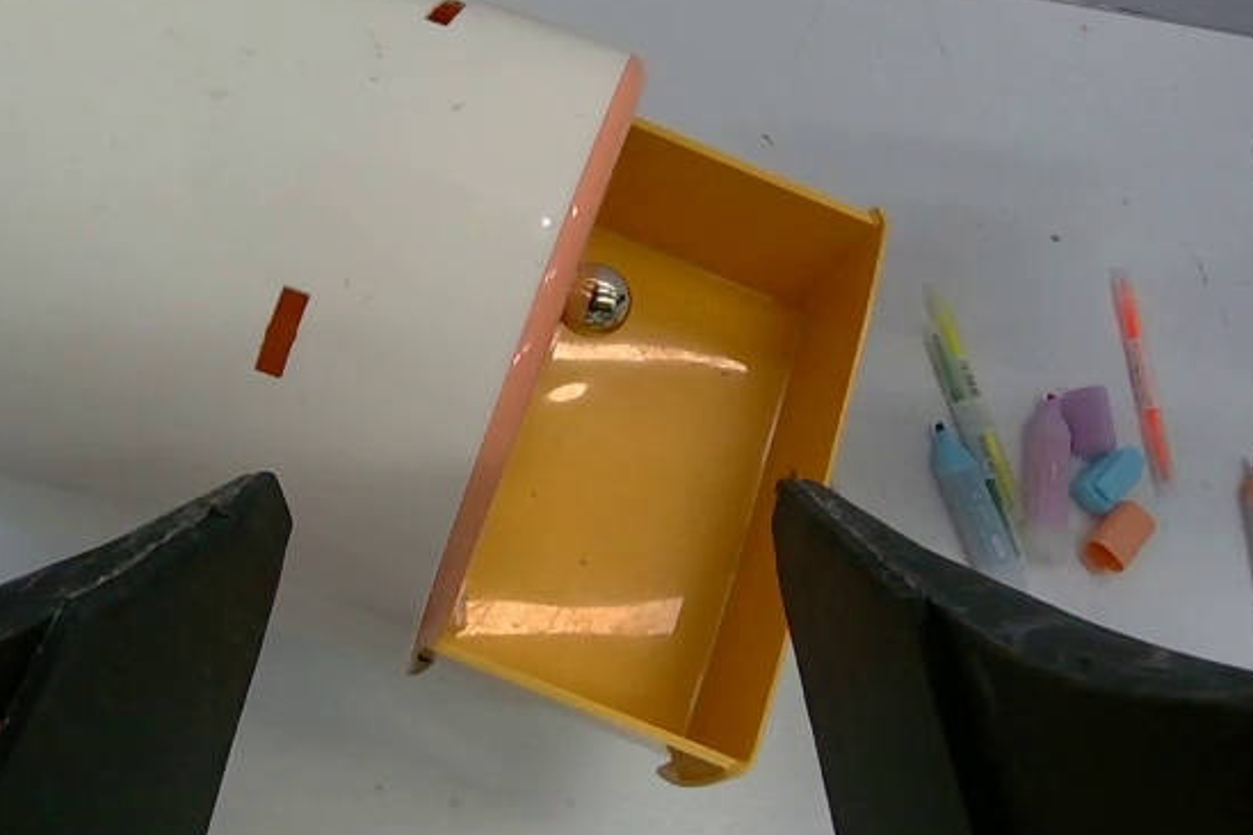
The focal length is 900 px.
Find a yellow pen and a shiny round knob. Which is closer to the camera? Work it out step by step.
Yellow pen: at (977, 432), depth: about 52.4 cm
Shiny round knob: at (599, 306), depth: about 27.0 cm
Depths: 27.0 < 52.4
Answer: shiny round knob
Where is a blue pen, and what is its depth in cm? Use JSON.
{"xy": [989, 548], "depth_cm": 49.4}
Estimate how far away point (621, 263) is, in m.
0.408
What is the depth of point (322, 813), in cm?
39.6
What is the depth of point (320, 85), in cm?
23.6
